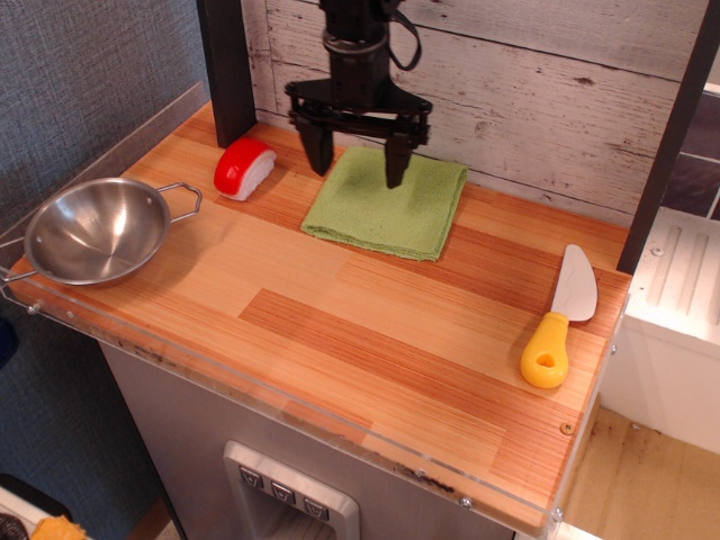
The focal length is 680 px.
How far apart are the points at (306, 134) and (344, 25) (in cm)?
9.1
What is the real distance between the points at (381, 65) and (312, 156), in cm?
8.4
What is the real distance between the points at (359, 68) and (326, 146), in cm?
8.8
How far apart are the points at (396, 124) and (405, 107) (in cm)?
2.0
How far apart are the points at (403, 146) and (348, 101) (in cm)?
4.7
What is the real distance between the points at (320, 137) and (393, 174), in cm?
5.8
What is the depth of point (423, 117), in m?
0.45
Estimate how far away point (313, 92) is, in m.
0.46
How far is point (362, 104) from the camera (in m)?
0.45
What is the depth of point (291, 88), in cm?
46.5
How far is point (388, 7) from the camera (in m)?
0.40
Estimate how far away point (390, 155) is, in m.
0.47
